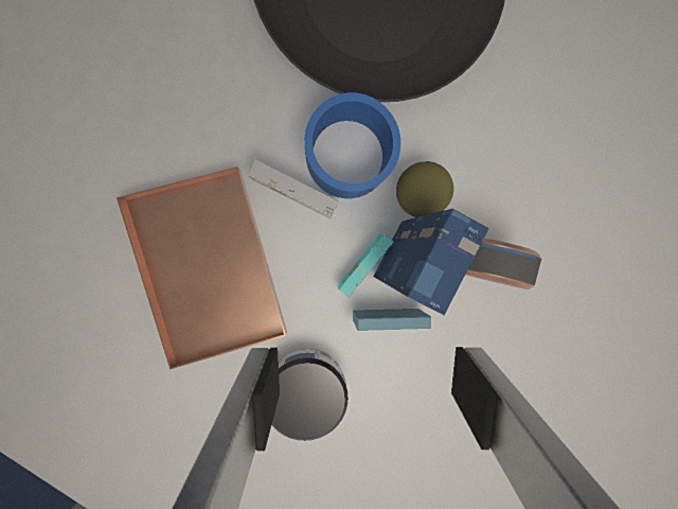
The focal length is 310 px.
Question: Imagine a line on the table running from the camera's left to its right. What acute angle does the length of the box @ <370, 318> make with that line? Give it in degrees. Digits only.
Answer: 1

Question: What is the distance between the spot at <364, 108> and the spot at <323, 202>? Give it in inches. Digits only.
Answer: 3.8

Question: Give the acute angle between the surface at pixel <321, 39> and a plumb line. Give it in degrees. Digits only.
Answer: 75

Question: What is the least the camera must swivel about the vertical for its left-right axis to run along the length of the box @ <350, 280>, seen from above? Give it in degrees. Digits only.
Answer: 51

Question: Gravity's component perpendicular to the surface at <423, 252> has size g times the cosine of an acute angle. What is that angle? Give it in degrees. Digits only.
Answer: 89

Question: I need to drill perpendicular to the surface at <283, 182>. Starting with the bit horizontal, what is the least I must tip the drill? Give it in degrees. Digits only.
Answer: 90

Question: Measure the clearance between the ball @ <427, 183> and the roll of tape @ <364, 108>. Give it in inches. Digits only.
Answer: 0.5

